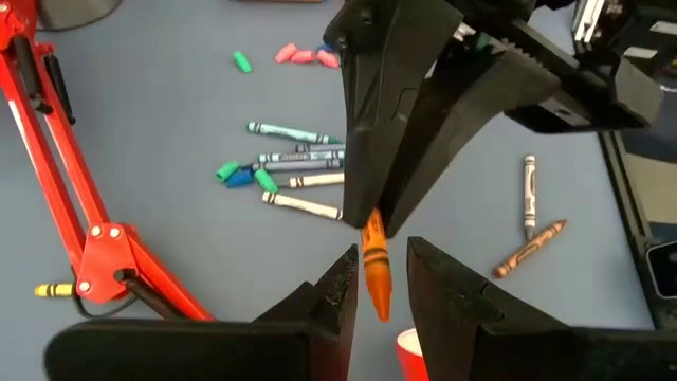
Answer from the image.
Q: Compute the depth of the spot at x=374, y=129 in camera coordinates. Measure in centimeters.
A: Maybe 11.6 cm.
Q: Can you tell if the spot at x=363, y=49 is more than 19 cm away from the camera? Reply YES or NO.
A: NO.
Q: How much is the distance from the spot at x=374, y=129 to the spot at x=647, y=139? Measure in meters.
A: About 0.412 m, straight-line.
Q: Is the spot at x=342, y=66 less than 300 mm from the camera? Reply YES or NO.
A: YES.
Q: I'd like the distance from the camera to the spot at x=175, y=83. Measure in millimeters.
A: 350 mm, roughly.
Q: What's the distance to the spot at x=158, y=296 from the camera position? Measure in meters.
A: About 0.216 m.
